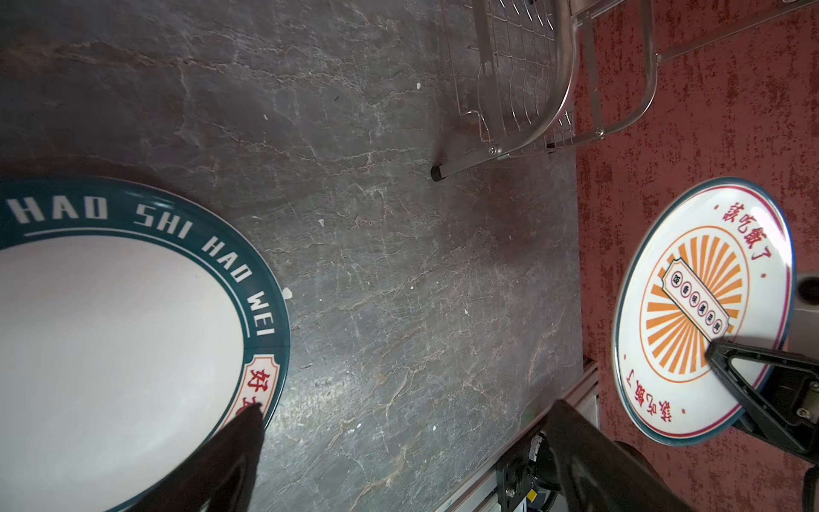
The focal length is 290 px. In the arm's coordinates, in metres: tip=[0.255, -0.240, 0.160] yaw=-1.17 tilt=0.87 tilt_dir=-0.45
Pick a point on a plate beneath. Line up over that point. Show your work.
Plate beneath: pixel (709, 278)
Going straight down, the gripper lands at: (277, 343)
Offset right in the picture ≈ 0.246 m
Offset up in the picture ≈ 0.039 m
Picture right, in the arm's axes = (cos(yaw), sin(yaw)) = (cos(-1.17), sin(-1.17)) = (0.390, -0.921)
Picture up, in the arm's axes = (-sin(yaw), cos(yaw)) = (0.921, 0.390)
Move = offset right * picture right + offset up * picture up = 0.246 * (0.390, -0.921) + 0.039 * (0.921, 0.390) = (0.132, -0.211) m
Goal = tip + move = (0.255, -0.240) + (0.132, -0.211) = (0.387, -0.451) m
Length of the move = sqrt(0.132^2 + (-0.211)^2) = 0.249 m
Lined up before the move (within 0.02 m)? 0.249 >= 0.02, so no
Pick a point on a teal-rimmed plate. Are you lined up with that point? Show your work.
Teal-rimmed plate: pixel (146, 329)
Going straight down, the gripper lands at: (277, 343)
Offset right in the picture ≈ -0.066 m
Offset up in the picture ≈ 0.015 m
Picture right, in the arm's axes = (cos(yaw), sin(yaw)) = (cos(-1.17), sin(-1.17)) = (0.390, -0.921)
Picture up, in the arm's axes = (-sin(yaw), cos(yaw)) = (0.921, 0.390)
Move = offset right * picture right + offset up * picture up = -0.066 * (0.390, -0.921) + 0.015 * (0.921, 0.390) = (-0.012, 0.067) m
Goal = tip + move = (0.255, -0.240) + (-0.012, 0.067) = (0.243, -0.173) m
Length of the move = sqrt((-0.012)^2 + 0.067^2) = 0.068 m
Lined up (within 0.02 m)? 0.068 >= 0.02, so no
